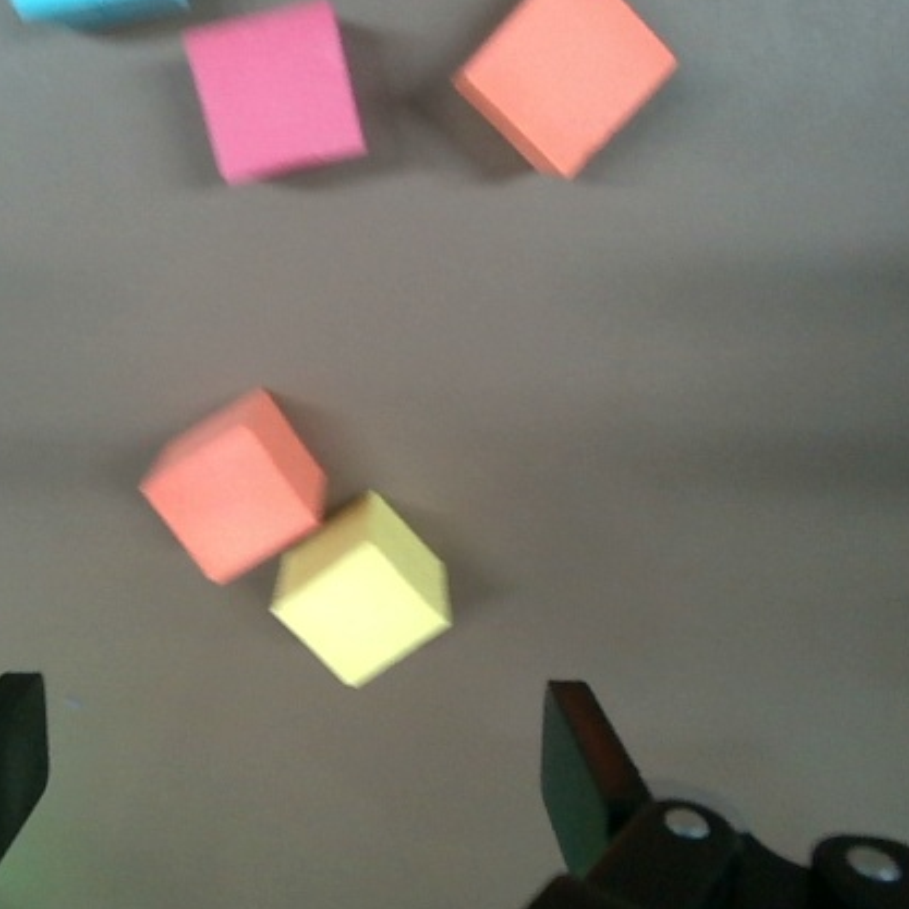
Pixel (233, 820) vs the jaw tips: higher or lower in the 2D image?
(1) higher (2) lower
(2)
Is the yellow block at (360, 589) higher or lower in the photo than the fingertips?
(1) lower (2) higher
(2)
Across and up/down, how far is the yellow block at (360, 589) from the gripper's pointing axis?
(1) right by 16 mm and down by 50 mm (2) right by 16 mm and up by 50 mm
(1)
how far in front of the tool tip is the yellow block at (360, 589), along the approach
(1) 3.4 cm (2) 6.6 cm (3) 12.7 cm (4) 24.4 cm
(4)
